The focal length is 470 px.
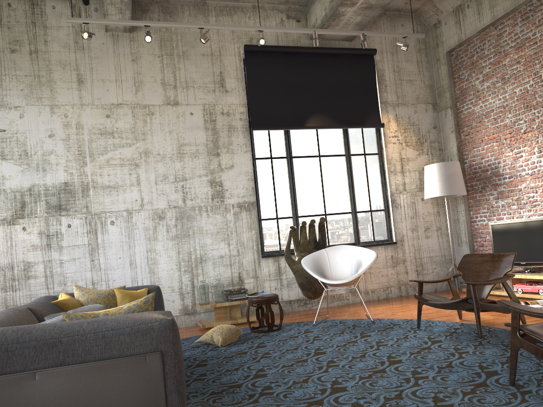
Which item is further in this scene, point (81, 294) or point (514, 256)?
point (514, 256)

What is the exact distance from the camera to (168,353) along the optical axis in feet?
7.68

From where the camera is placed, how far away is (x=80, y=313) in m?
2.56

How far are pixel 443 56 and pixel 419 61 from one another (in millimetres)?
439

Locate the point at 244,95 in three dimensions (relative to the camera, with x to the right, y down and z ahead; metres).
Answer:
(-0.45, -2.06, 7.86)

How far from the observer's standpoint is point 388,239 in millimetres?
8521

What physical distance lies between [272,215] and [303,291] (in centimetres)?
139

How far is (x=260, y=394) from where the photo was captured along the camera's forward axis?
11.8 ft

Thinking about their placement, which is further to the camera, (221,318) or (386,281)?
(386,281)

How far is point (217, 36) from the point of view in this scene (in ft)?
25.6

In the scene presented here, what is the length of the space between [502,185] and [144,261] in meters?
5.89

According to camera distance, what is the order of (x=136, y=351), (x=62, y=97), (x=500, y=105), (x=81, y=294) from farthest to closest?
(x=500, y=105) > (x=62, y=97) > (x=81, y=294) > (x=136, y=351)

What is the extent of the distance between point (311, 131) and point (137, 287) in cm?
460

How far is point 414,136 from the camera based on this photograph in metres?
8.75

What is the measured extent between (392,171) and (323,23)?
2.84 m

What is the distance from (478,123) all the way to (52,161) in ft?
22.8

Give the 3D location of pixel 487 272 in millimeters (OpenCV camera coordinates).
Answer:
(2470, 618, 5372)

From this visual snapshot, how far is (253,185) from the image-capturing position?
7776 millimetres

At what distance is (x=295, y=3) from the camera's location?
8177 millimetres

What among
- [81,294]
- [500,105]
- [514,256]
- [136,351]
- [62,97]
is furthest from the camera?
[500,105]

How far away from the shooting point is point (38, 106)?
22.7ft

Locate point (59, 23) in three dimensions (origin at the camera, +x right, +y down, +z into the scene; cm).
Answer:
(-321, -295, 710)
